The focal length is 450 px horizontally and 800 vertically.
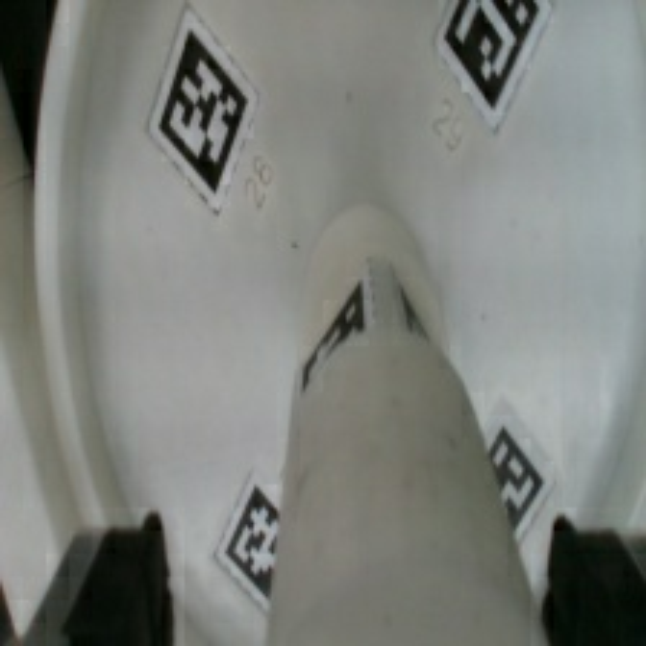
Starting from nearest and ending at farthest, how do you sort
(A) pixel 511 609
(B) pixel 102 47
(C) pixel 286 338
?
1. (A) pixel 511 609
2. (B) pixel 102 47
3. (C) pixel 286 338

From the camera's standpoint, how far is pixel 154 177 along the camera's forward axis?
137 millimetres

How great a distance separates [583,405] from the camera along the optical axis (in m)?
0.157

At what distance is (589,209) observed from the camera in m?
0.144

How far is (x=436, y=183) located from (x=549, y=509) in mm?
80

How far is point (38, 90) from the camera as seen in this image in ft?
0.443

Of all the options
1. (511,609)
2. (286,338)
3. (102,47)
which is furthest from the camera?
(286,338)

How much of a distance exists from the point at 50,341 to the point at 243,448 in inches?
2.38

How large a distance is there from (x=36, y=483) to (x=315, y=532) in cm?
10.7

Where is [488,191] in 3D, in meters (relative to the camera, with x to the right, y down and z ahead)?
(0.050, -0.022, 0.143)

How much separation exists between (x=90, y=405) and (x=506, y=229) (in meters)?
0.134

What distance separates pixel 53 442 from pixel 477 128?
138 millimetres

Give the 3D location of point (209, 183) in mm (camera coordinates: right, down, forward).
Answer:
(-36, -23, 138)

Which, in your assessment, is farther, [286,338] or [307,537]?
[286,338]

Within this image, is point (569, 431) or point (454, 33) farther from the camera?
point (569, 431)

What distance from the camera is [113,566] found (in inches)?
2.90

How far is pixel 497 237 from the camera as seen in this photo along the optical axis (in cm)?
14.6

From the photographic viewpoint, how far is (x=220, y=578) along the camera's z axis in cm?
16.5

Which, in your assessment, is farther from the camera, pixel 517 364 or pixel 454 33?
pixel 517 364

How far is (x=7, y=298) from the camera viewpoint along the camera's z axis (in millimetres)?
126

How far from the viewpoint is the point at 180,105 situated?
0.133 metres

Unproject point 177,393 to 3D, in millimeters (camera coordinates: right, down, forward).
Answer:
(-50, 14, 150)

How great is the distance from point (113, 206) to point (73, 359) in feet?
0.093
